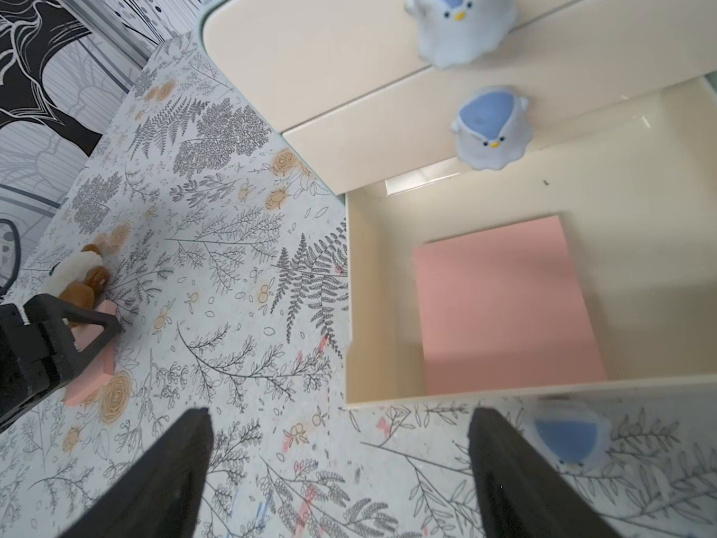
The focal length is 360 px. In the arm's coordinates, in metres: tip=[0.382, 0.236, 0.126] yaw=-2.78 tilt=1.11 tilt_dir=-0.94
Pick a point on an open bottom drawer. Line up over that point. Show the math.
Open bottom drawer: pixel (695, 260)
Going straight down, the gripper lands at: (444, 452)
Gap right in the picture ≈ 0.125 m
Gap up in the picture ≈ 0.068 m
Picture right, in the arm's axes = (cos(yaw), sin(yaw)) = (cos(-2.78), sin(-2.78)) = (-0.935, -0.354)
Picture up, in the arm's axes = (-sin(yaw), cos(yaw)) = (0.354, -0.935)
Move = gap right * picture right + gap up * picture up = 0.125 * (-0.935, -0.354) + 0.068 * (0.354, -0.935) = (-0.093, -0.108) m
Target = tip + move = (0.382, 0.236) + (-0.093, -0.108) = (0.289, 0.128) m
Distance to move = sqrt((-0.093)^2 + (-0.108)^2) = 0.143 m
Lined up before the move (within 0.02 m)? 0.143 >= 0.02, so no
